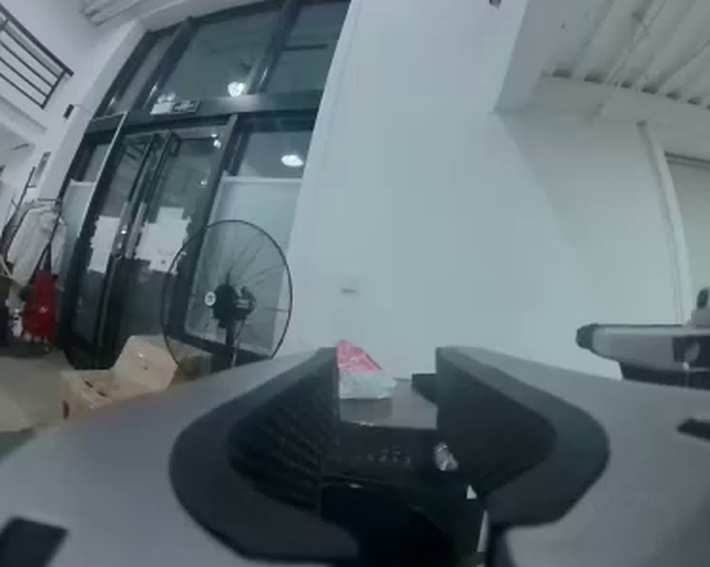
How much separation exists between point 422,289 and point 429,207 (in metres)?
0.458

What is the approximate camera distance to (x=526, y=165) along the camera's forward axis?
1.413 metres

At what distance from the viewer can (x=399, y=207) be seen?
61.04 inches

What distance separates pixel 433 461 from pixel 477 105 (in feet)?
6.218

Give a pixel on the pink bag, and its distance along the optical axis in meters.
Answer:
(361, 374), 0.855 meters

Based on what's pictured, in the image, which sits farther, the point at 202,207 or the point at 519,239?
the point at 202,207

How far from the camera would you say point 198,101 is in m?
2.319

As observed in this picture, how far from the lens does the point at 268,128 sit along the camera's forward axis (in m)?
2.306

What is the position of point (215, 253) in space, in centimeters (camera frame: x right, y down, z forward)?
(-107.0, -19.9, 212.2)

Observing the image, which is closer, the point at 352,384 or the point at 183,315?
the point at 352,384

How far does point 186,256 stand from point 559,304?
101.59 inches

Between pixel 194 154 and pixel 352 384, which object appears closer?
pixel 352 384

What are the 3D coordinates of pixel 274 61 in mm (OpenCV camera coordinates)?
(-949, -2313, 2450)

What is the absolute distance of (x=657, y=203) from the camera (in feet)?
3.969

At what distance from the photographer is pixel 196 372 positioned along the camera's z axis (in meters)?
1.669

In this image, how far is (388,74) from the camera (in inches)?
65.03

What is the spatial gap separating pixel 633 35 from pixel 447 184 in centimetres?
152.4

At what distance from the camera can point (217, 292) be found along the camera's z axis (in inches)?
52.61
